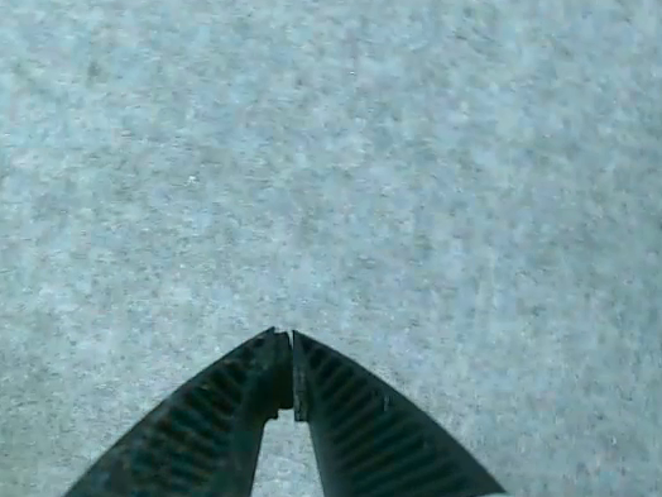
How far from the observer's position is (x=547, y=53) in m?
0.271

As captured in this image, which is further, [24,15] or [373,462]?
[24,15]

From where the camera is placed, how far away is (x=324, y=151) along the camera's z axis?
10.83 inches

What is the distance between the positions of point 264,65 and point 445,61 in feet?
0.278

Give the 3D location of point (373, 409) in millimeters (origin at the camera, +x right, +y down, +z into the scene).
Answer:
(8, 30, 106)

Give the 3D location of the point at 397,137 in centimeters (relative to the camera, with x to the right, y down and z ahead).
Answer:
(3.2, -5.3, 27.5)

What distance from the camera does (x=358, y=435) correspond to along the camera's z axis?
99 millimetres

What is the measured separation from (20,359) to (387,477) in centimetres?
25.4

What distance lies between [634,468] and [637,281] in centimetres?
9.6

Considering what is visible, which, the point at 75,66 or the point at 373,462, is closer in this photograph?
the point at 373,462

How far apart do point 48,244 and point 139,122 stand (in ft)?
0.244

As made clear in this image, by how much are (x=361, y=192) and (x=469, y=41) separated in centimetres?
8.6

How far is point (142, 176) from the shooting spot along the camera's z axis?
0.905ft

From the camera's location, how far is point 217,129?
274 millimetres

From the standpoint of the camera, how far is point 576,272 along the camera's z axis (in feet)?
0.920

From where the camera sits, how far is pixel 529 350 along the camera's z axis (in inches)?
11.18

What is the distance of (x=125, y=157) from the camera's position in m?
0.275

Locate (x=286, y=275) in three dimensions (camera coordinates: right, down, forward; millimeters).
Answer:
(-22, 13, 280)

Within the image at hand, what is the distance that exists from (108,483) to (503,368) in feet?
0.766

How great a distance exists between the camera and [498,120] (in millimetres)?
274
